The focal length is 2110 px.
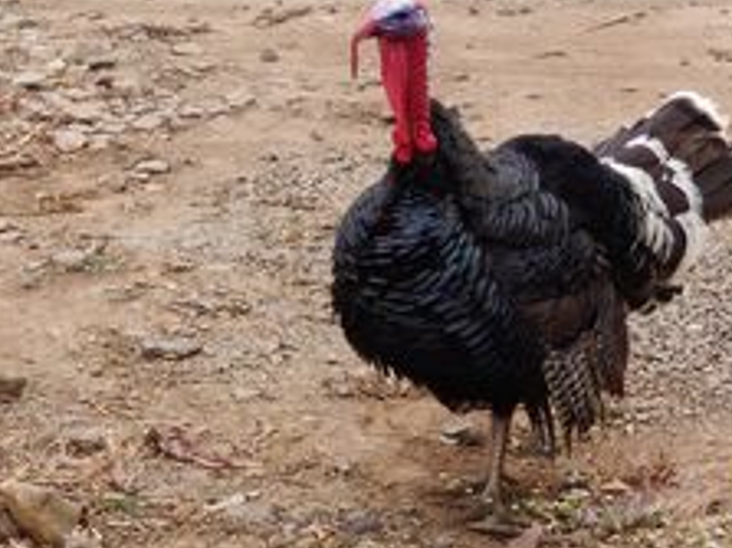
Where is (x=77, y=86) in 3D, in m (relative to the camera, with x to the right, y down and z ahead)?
(-1.29, -0.84, 9.55)

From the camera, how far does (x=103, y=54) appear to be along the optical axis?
998cm

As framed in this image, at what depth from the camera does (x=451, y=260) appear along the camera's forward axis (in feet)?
18.4

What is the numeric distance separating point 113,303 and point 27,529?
162 centimetres

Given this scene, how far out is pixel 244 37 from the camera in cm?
1030

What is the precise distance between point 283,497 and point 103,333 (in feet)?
4.19

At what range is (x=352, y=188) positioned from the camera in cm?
832

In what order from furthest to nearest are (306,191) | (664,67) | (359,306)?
(664,67)
(306,191)
(359,306)

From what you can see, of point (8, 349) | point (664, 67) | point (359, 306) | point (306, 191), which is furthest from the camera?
point (664, 67)

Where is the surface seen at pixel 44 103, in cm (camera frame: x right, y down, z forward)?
(-140, -75, 936)

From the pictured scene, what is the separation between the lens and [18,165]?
8.63 metres

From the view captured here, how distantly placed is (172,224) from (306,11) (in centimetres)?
294

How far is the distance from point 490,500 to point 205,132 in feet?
11.2

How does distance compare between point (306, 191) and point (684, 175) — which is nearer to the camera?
point (684, 175)

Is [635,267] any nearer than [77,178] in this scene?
Yes

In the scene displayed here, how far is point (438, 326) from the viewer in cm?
562

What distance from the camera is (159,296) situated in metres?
7.34

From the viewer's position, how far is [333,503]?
603cm

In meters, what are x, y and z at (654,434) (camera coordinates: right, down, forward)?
(0.87, 0.49, 6.36)

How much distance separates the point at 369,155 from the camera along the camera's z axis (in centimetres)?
868

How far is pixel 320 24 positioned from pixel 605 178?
4583 mm

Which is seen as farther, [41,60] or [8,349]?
[41,60]

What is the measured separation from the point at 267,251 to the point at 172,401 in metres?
1.24
